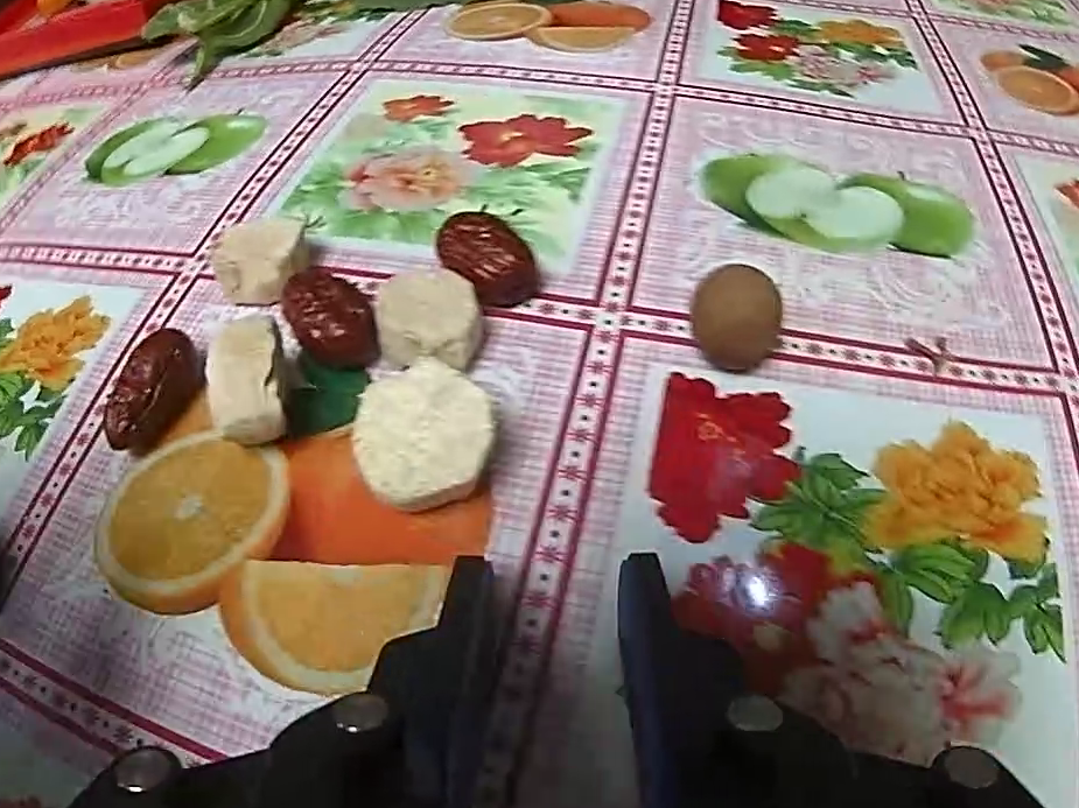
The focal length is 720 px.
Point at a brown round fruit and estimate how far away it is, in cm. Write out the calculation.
Location: (736, 311)
Opposite edges: (736, 264), (736, 371)
Size in pixels = 371 - 264 = 107 px
Actual size: about 2.0 cm
Distance = focal length * actual size / size in pixels = 720 * 2.0 / 107 = 13.5 cm
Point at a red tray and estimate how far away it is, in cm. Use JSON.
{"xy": [18, 43], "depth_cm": 27.0}
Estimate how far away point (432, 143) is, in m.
0.193
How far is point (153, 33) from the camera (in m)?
0.234
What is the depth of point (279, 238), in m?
0.152
